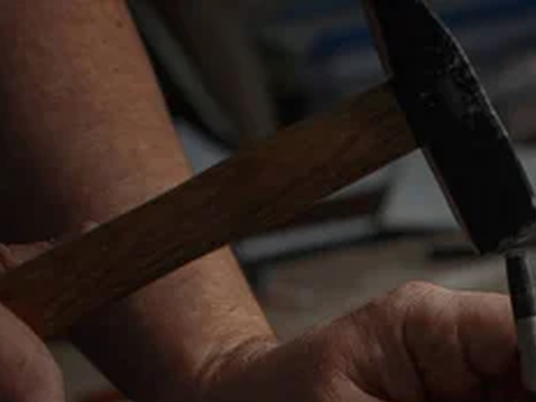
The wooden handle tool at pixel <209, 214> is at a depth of 73.3 cm.
